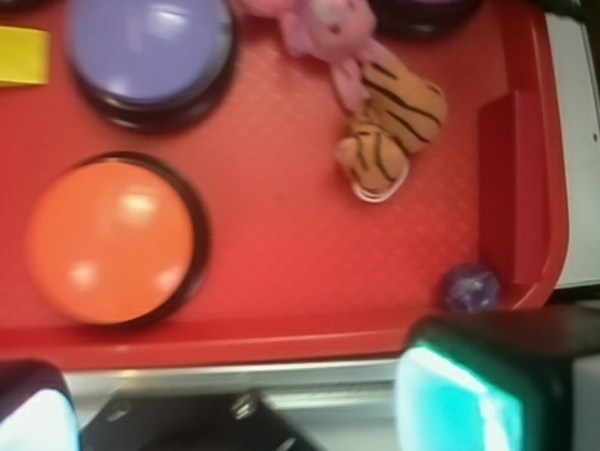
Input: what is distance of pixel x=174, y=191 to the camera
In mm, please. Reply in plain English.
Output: About 185 millimetres.
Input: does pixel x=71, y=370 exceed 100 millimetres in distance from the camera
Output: Yes.
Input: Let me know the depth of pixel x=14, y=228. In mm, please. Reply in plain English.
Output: Around 201 millimetres.
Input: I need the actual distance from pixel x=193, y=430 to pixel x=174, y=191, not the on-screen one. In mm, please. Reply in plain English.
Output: It's about 109 millimetres.
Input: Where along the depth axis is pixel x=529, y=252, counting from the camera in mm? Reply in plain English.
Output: Its depth is about 212 millimetres.
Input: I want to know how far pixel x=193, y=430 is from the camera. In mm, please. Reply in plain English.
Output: I'd estimate 186 millimetres.
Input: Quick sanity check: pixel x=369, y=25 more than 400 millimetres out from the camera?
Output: No.
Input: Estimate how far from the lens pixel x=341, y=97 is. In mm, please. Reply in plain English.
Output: Roughly 225 millimetres.
